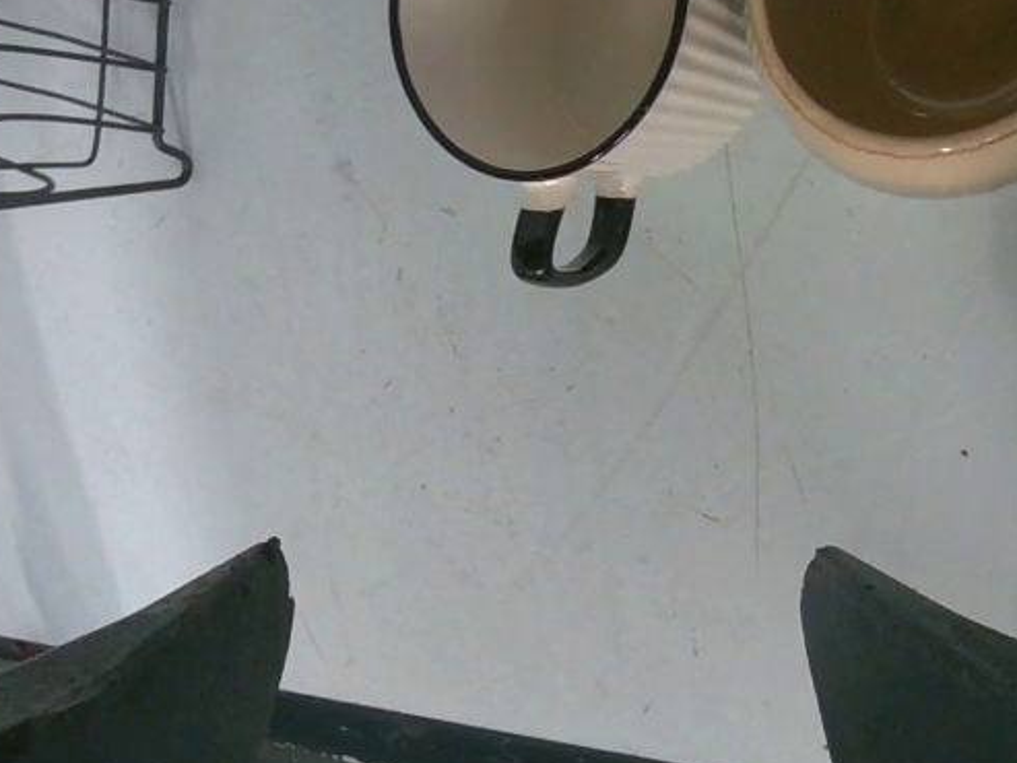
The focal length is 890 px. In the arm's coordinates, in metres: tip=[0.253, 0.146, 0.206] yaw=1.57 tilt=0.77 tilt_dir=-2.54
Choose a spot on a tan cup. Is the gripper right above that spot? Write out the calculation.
Tan cup: pixel (949, 71)
Where the gripper would land: (817, 375)
Error right in the picture ~ 0.034 m
Error up in the picture ~ 0.098 m
Picture right, in the arm's axes = (cos(yaw), sin(yaw)) = (cos(1.57), sin(1.57)) = (0.001, 1.000)
Picture up, in the arm's axes = (-sin(yaw), cos(yaw)) = (-1.000, 0.001)
Move = error right * picture right + error up * picture up = 0.034 * (0.001, 1.000) + 0.098 * (-1.000, 0.001) = (-0.098, 0.034) m
New position = tip + move = (0.253, 0.146) + (-0.098, 0.034) = (0.155, 0.180) m
Length of the move = sqrt((-0.098)**2 + 0.034**2) = 0.104 m
Lined up (within 0.02 m)? 0.104 >= 0.02, so no
